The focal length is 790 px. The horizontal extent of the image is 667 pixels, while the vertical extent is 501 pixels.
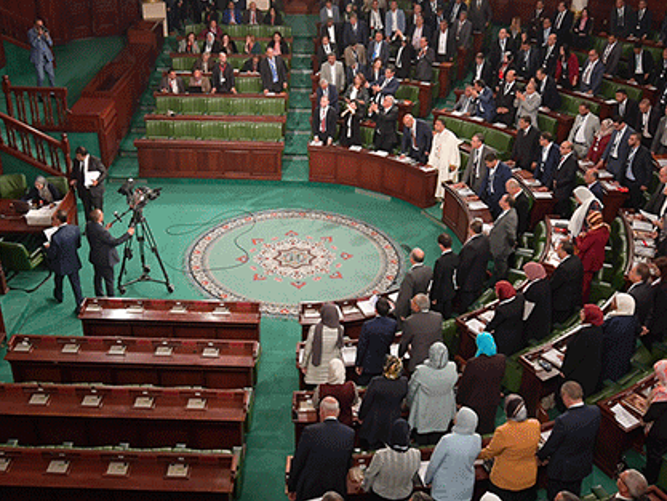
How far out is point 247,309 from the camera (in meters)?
8.75

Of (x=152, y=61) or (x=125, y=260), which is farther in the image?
(x=152, y=61)

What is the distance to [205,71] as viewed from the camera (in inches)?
602

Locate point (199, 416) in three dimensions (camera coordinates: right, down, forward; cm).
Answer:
(-117, 144, 680)

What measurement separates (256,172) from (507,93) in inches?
181

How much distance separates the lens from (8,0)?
16.9 metres

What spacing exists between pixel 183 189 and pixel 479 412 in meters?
7.83

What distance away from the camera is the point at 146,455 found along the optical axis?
632cm

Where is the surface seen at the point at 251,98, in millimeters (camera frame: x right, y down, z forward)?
(-1521, -2811, 14637)

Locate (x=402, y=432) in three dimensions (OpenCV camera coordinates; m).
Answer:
(0.47, 1.27, 5.54)

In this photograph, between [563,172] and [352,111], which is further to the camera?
[352,111]

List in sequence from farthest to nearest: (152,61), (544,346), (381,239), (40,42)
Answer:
(152,61) → (40,42) → (381,239) → (544,346)

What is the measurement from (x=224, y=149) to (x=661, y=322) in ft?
26.5

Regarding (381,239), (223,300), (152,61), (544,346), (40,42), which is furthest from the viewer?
(152,61)

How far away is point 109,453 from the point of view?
6217mm

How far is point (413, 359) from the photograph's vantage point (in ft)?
24.2

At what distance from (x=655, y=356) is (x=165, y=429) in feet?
15.9

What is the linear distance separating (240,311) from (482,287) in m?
3.05

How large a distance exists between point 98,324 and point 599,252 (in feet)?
18.6

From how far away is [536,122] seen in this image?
44.2 ft

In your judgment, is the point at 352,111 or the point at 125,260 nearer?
the point at 125,260

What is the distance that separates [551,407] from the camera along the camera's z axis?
25.1ft

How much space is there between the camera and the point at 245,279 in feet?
35.4
